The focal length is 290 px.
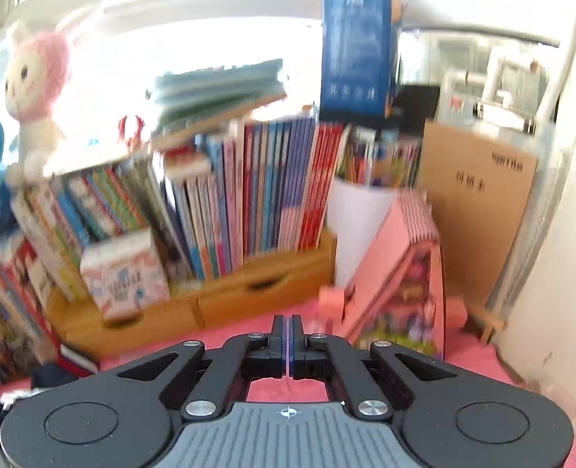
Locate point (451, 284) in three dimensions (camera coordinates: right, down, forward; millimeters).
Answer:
(279, 83, 436)

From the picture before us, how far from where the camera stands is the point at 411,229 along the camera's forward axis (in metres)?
0.285

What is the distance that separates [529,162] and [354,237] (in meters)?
0.296

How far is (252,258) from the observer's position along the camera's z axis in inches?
19.04

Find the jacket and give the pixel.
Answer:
(47, 374)

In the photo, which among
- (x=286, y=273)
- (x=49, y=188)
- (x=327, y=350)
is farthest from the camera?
(x=286, y=273)

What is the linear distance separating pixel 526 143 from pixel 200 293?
1.771 ft

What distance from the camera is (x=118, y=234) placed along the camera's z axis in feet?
1.308

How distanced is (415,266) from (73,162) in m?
0.478

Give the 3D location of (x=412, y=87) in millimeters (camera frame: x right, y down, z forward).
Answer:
(217, -260, 432)

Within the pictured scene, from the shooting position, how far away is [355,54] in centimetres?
35.0

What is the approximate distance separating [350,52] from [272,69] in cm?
12.2

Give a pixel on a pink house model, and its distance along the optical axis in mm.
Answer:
(403, 288), 323 mm

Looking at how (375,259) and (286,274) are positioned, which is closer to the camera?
(375,259)

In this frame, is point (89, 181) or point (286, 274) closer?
point (89, 181)

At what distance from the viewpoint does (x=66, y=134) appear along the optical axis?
31.9cm

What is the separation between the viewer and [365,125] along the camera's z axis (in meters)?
0.394

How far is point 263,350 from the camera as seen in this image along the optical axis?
0.094 metres

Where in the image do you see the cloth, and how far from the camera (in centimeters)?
(474, 363), 35.8 centimeters

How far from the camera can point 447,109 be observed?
39.7cm
